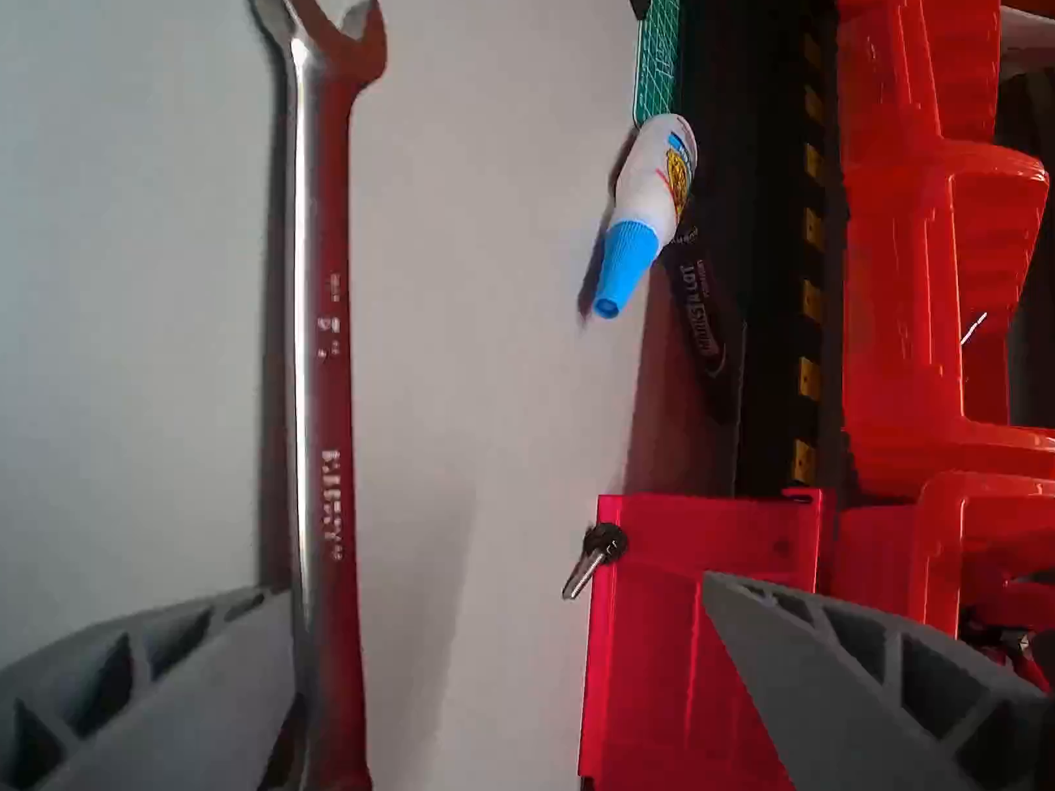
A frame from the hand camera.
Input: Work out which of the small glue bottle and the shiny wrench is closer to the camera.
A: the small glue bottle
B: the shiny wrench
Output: B: the shiny wrench
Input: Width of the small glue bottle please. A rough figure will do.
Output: 27mm
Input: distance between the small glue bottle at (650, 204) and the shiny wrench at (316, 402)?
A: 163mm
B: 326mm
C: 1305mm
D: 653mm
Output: A: 163mm
